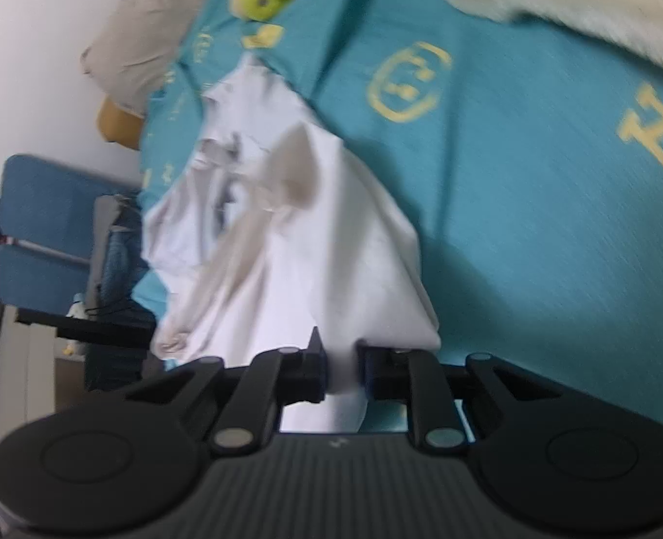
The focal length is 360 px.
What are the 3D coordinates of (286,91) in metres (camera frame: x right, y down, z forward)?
(-0.046, -0.175, 0.326)

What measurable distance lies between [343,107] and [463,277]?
17.7cm

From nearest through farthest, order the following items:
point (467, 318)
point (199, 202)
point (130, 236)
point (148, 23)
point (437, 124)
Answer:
point (467, 318), point (437, 124), point (199, 202), point (148, 23), point (130, 236)

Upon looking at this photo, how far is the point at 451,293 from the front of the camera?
18.5 cm

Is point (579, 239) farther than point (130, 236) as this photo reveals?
No

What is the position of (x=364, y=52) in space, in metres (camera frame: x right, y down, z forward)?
(0.029, -0.191, 0.278)

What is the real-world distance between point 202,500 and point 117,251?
116.4 centimetres

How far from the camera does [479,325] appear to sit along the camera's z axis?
0.171 m

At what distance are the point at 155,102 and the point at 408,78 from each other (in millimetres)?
961

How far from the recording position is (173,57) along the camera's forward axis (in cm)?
86.1

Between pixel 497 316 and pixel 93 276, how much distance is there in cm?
134.9

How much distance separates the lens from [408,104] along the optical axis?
0.228 metres

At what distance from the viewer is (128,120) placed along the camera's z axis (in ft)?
3.316

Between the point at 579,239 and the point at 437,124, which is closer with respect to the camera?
the point at 579,239

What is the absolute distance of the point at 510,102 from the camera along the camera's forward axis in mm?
174

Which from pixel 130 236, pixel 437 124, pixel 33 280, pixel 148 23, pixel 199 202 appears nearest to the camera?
pixel 437 124

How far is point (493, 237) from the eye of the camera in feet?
0.566

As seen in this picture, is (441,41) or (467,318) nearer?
(467,318)

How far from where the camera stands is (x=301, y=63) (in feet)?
1.127

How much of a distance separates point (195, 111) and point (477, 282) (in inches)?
24.46

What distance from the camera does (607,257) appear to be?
0.128m

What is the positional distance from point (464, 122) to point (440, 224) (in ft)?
0.215

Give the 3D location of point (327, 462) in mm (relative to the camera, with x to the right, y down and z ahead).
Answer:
(-1, 32, 54)
